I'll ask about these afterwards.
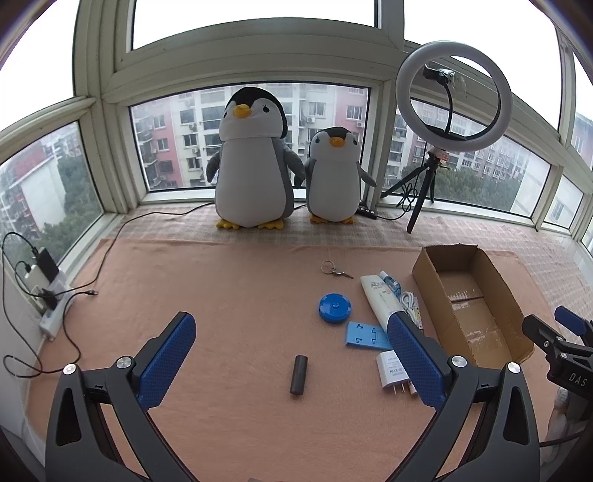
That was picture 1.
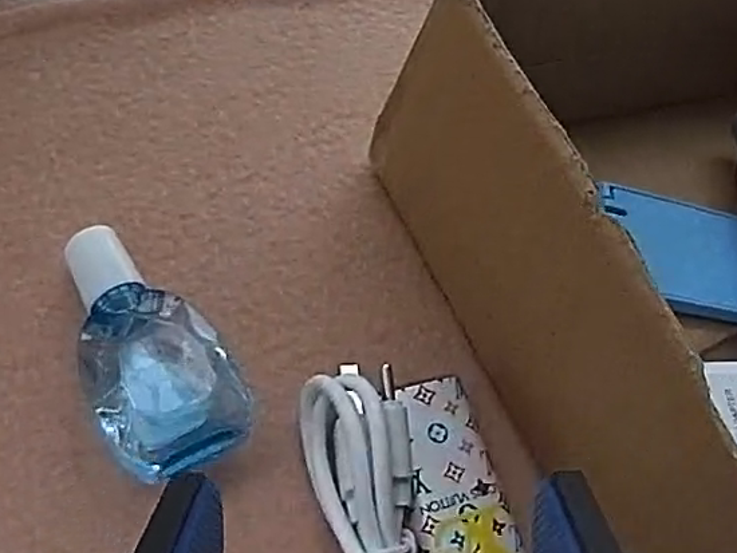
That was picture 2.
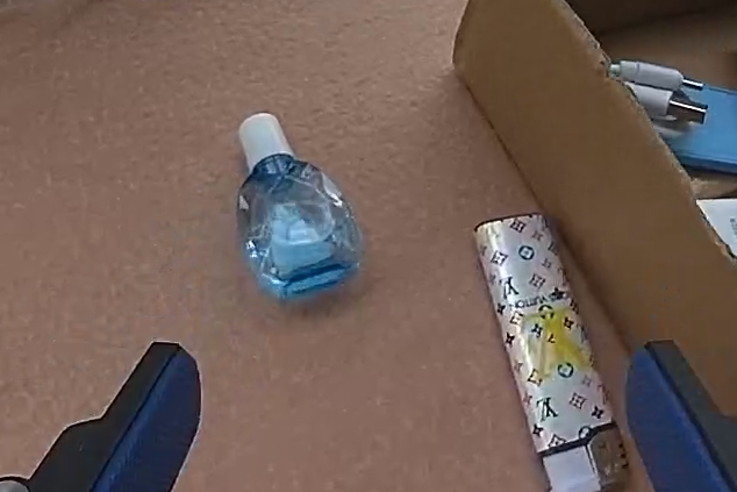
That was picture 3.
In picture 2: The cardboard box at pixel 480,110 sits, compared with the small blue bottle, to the right in the photo.
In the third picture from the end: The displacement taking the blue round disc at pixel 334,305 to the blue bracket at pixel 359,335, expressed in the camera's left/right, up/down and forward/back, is 3.1 centimetres to the right, 3.8 centimetres down and 3.4 centimetres back.
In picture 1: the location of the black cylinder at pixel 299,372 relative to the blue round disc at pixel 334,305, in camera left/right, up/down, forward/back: 5.4 centimetres to the left, 6.5 centimetres down and 8.0 centimetres back
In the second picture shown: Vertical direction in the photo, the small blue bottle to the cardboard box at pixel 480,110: up.
